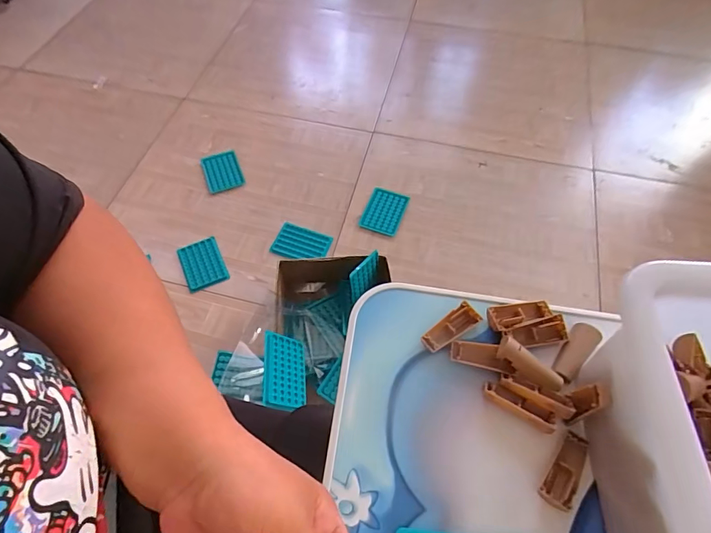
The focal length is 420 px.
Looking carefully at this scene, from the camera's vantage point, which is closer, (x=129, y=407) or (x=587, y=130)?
(x=129, y=407)

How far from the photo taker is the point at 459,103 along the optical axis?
4.420 feet

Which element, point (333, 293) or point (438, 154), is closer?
point (333, 293)

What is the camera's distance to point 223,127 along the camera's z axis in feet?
3.958

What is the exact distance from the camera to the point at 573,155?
1.308 meters

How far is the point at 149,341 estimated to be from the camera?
0.801 feet

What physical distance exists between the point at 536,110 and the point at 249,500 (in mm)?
1488

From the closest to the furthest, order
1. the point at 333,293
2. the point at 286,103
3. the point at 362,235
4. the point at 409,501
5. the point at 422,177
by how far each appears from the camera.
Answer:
1. the point at 409,501
2. the point at 333,293
3. the point at 362,235
4. the point at 422,177
5. the point at 286,103

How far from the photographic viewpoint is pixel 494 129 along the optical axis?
4.170 feet

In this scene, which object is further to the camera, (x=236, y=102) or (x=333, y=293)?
(x=236, y=102)

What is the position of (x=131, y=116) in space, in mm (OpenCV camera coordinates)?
(-680, -456, 1233)

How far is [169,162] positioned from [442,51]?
1.029 m

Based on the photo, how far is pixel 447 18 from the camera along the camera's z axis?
156.1cm

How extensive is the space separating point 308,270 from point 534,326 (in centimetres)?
57.4

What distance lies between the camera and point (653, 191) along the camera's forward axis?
119.7 cm

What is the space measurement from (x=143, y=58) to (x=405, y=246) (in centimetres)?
107.2

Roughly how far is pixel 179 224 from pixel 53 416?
0.932 m

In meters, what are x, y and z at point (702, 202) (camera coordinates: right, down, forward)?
(0.949, -0.177, 1.189)

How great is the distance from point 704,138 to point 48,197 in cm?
178.8

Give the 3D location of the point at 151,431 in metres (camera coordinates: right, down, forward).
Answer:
(-0.110, 0.088, 0.219)

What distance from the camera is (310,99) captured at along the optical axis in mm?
1403

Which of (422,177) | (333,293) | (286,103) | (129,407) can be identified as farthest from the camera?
(286,103)

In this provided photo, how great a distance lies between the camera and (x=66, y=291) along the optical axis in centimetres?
23.8
